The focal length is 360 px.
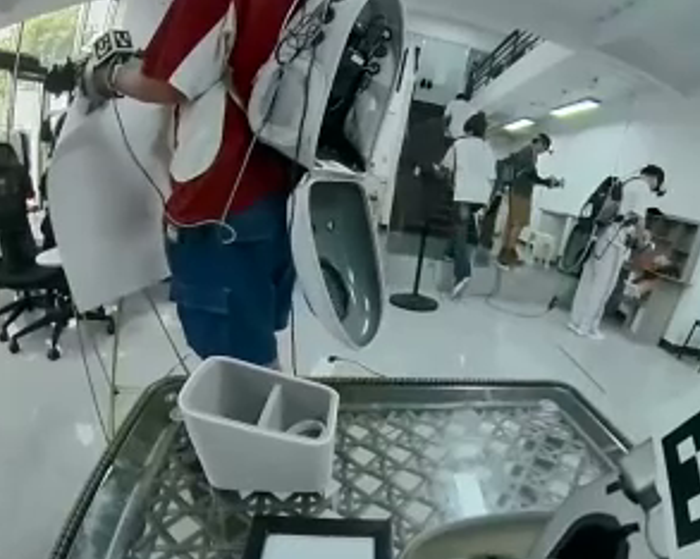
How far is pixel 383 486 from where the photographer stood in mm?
320

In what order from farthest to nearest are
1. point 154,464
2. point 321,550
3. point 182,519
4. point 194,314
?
point 194,314 > point 154,464 > point 182,519 > point 321,550

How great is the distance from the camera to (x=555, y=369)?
200.8cm

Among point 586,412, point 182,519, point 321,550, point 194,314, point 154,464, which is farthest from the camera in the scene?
point 194,314

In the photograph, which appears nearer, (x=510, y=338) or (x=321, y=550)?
(x=321, y=550)

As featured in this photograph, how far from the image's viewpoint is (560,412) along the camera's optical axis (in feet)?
1.448

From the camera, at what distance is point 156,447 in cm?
36.8

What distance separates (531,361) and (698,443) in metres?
2.320

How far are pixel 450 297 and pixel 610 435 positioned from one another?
3003 mm

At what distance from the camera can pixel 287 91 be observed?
0.764 m

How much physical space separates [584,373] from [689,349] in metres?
1.676

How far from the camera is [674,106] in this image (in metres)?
2.864

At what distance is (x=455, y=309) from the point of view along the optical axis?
2.996 meters

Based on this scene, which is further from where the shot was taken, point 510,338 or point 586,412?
point 510,338

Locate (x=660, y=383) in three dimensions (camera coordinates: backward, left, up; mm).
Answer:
(-1857, -2204, -655)

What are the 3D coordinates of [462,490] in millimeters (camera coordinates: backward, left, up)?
(-308, -103, -212)

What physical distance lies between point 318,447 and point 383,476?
0.329ft

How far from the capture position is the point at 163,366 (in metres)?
1.943

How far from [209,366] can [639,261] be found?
398.8 centimetres

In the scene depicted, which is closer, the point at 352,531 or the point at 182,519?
the point at 352,531

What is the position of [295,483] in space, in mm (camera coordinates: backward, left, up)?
(-294, 58, -174)

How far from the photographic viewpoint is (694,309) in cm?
230.1

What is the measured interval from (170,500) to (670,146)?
15.167 ft
